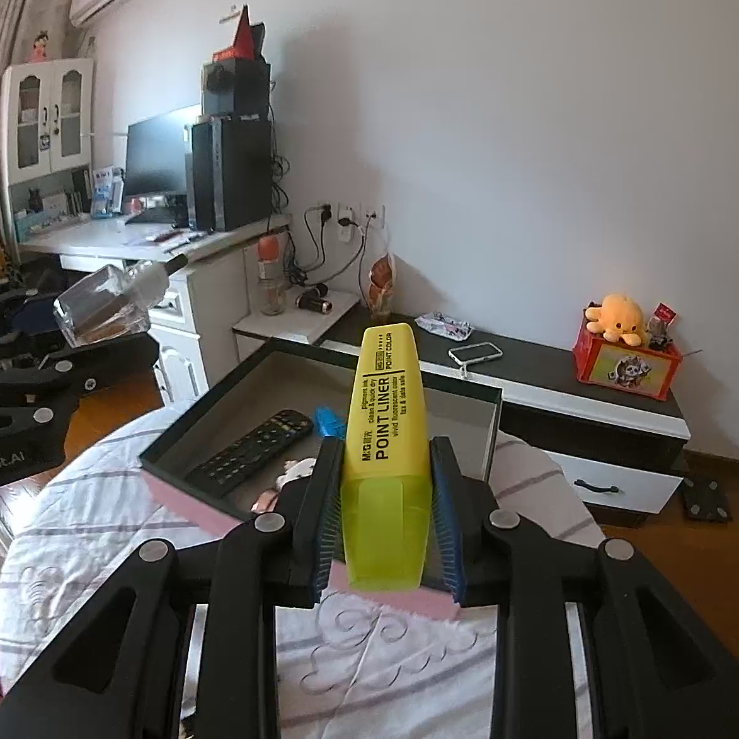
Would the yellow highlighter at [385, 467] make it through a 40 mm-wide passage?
Yes.
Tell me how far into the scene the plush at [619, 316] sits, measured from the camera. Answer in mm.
950 mm.
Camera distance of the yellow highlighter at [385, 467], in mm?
100 mm.
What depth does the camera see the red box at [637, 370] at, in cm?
97.8 cm.
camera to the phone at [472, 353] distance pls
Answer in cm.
115.7 cm.
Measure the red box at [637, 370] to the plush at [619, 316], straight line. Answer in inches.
7.2 in.
